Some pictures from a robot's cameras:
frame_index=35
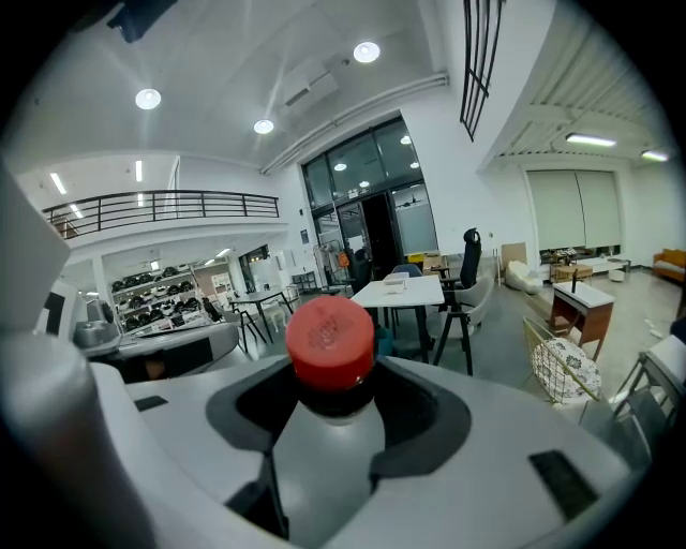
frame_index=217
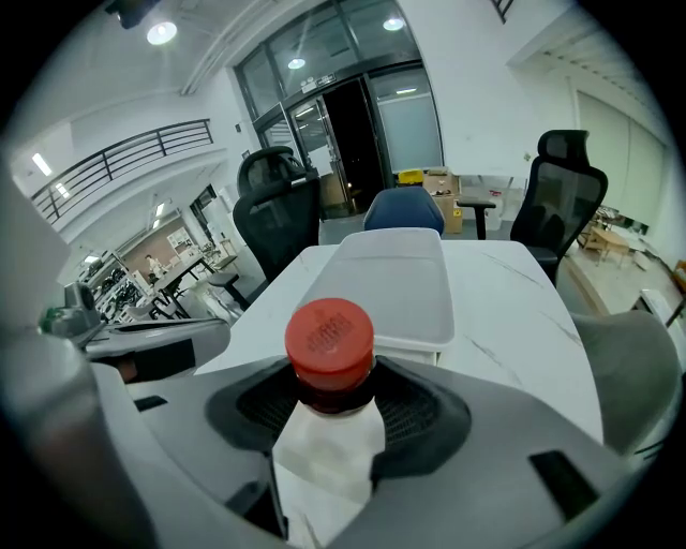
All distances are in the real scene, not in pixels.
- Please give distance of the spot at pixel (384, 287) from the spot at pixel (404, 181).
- 2.77 m
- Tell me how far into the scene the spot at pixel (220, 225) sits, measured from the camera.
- 4.14 m
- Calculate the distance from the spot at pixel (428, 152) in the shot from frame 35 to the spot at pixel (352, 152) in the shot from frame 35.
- 2.18 m
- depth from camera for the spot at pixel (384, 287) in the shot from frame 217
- 0.21 m
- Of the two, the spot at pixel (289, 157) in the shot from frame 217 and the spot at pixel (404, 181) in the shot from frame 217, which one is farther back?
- the spot at pixel (404, 181) in the shot from frame 217
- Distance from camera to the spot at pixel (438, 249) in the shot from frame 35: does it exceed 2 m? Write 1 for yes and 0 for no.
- 1
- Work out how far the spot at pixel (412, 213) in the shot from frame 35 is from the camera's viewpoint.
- 3.74 m
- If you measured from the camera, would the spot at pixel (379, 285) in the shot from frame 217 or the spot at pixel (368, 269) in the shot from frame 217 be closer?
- the spot at pixel (379, 285) in the shot from frame 217
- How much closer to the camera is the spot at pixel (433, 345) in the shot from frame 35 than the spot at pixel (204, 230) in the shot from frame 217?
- 3.37 m
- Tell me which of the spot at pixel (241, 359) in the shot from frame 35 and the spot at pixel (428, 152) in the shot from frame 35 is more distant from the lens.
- the spot at pixel (428, 152) in the shot from frame 35
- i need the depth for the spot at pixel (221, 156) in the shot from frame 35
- 3.40 m
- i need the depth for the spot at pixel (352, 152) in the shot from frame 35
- 4.04 m
